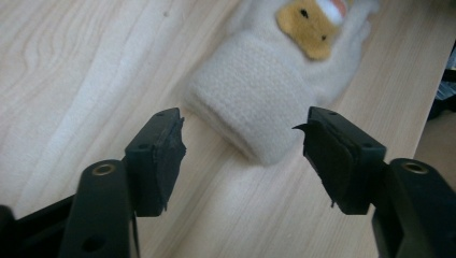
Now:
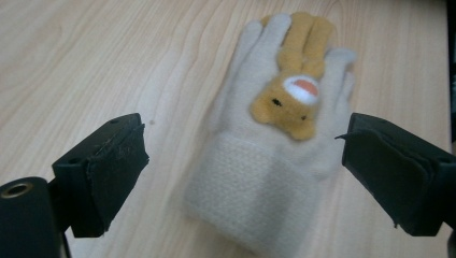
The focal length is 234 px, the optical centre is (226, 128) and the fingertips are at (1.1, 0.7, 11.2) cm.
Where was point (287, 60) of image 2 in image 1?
out of view
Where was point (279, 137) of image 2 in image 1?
[295, 50]
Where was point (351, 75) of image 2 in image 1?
[368, 25]
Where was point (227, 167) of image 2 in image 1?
[242, 62]
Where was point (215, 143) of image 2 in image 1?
[234, 39]
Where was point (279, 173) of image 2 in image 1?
[288, 81]
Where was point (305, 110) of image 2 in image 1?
[329, 29]
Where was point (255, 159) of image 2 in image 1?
[270, 62]
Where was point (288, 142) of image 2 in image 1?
[303, 58]
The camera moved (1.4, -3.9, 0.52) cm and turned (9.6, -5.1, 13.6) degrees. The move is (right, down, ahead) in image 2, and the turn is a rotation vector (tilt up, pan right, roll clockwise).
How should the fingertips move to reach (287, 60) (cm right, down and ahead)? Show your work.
In image 1: out of view, so can't triangulate
Estimated depth ≈ 16.1 cm
Right of the camera = (x - centre x) · depth / focal length = (287 - 226) · 16.1 / 234 = 4.2 cm
Down from the camera = (y - centre y) · depth / focal length = (60 - 128) · 16.1 / 234 = -4.7 cm
Offset = (right, down, depth) - fingertips = (4.2, -4.7, 16.1) - (1.1, 0.7, 11.2) = (3.1, -5.4, 4.9) cm
Between the fingers? no
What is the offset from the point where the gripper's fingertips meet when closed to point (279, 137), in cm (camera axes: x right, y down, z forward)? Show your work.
In image 1: (295, 50)
Lens distortion: small
Corrected for the turn = (295, 50) rotated by (-9.6, 5.1, -13.6) degrees = (299, 74)
Parallax in y = 74 - 137 = -63 px
Pixels from centre = 74 - 128 = -54 px
Depth = (focal length · move down - pixels from centre · move ahead) / parallax = (234 · (-3.9) - (-54) · 0.52) / (-63) = (-912.6 - (-28.08)) / (-63) = -884.52 / (-63) = 14.0 cm
Right of the camera = (x - centre x) · depth / focal length = (279 - 226) · 14.0 / 234 = 3.2 cm
Down from the camera = (y - centre y) · depth / focal length = (137 - 128) · 14.0 / 234 = 0.5 cm
Offset = (right, down, depth) - fingertips = (3.2, 0.5, 14.0) - (1.1, 0.7, 11.2) = (2.1, -0.2, 2.8) cm
Between the fingers? no
